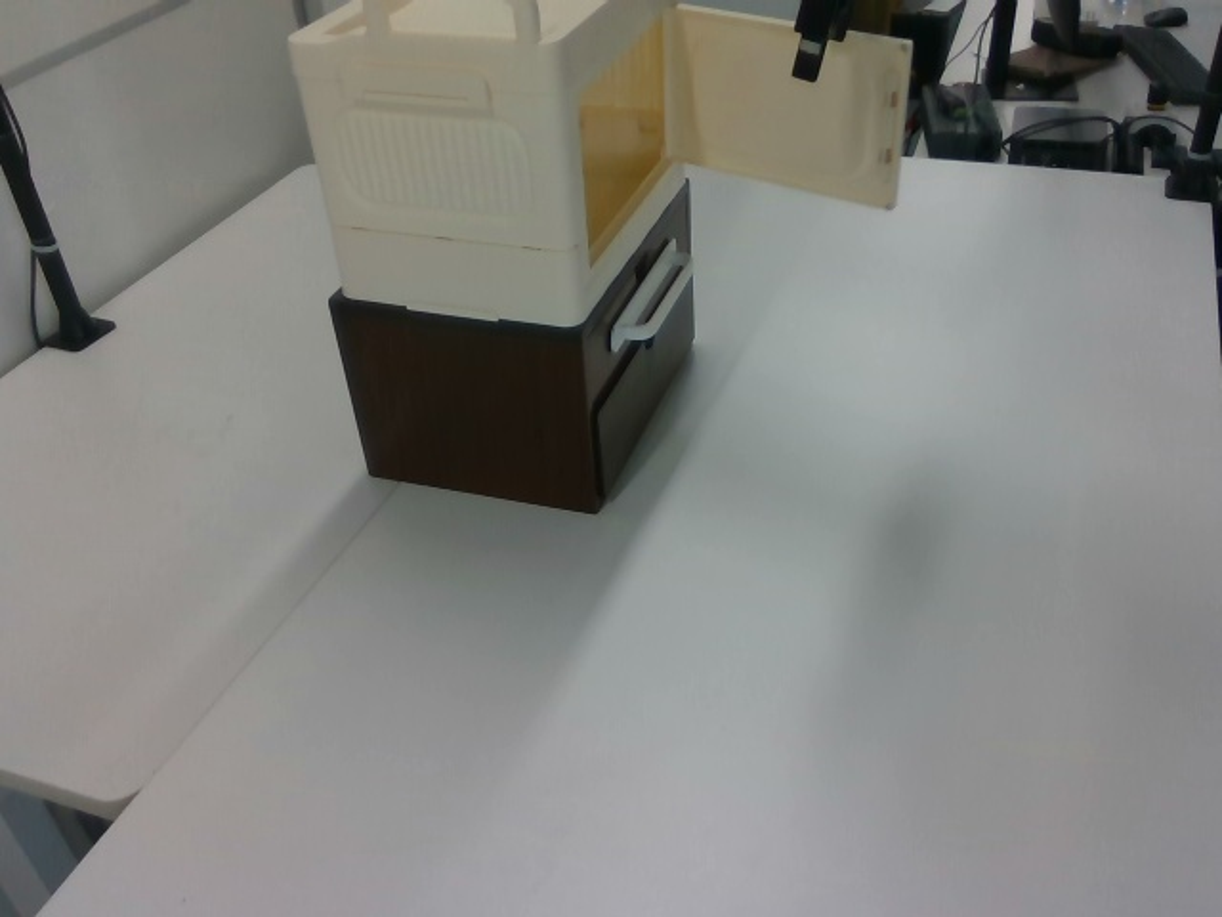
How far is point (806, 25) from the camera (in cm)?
91.8
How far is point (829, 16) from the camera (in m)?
0.906
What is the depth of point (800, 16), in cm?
91.4
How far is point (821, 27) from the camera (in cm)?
91.3
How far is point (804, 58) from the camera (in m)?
0.952
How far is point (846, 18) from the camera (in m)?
1.018
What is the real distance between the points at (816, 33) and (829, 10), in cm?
2.0
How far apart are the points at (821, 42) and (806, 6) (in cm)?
4.4
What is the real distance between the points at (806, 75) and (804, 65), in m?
0.008
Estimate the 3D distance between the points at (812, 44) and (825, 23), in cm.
3.3
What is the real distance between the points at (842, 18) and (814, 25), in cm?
12.0
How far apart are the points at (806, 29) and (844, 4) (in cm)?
4.0
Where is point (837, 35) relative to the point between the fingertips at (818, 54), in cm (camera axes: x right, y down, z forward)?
2.2, -2.6, 2.7
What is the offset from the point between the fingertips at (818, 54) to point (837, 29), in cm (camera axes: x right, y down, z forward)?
2.1, -3.0, 2.4
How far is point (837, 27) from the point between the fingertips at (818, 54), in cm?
4.4
